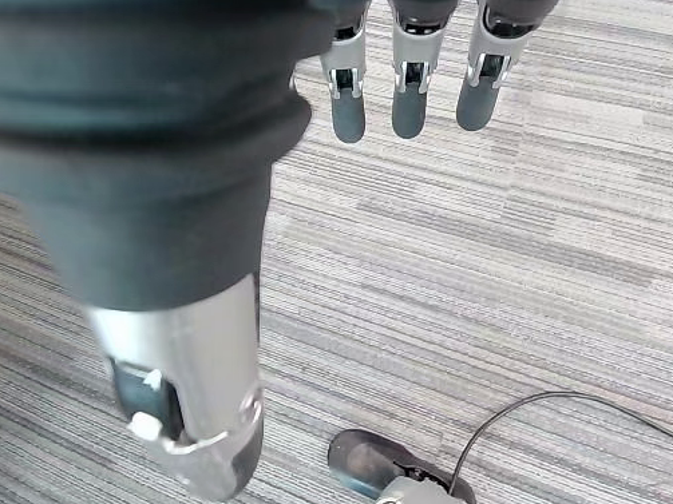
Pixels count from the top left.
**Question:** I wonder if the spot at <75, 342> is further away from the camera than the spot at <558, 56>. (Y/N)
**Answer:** N

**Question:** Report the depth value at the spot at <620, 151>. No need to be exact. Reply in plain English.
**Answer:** Seen from the camera, the spot at <620, 151> lies at a depth of 25 in.

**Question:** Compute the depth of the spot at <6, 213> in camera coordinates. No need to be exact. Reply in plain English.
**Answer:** Along the camera's viewing axis, the spot at <6, 213> is 28 in out.

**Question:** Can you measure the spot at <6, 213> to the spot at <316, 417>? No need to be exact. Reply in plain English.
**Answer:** The distance from the spot at <6, 213> to the spot at <316, 417> is 25 in.

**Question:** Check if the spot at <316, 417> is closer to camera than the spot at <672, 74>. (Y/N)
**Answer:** Y

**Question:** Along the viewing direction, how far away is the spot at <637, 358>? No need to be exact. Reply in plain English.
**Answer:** The distance from the camera to the spot at <637, 358> is 21 in.

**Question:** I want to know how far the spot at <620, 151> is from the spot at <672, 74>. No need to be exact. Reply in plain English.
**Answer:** The 3D distance between the spot at <620, 151> and the spot at <672, 74> comes to 7 in.

